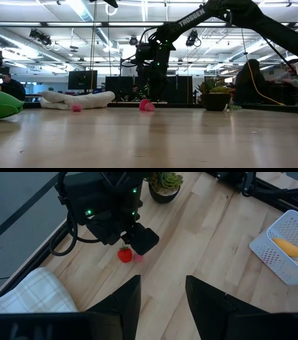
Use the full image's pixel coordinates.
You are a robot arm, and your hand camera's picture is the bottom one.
Relative to the jaws and in their own frame, the checked cloth seen at (32,295) is 27.7 cm left, 14.2 cm down and 19.1 cm forward.
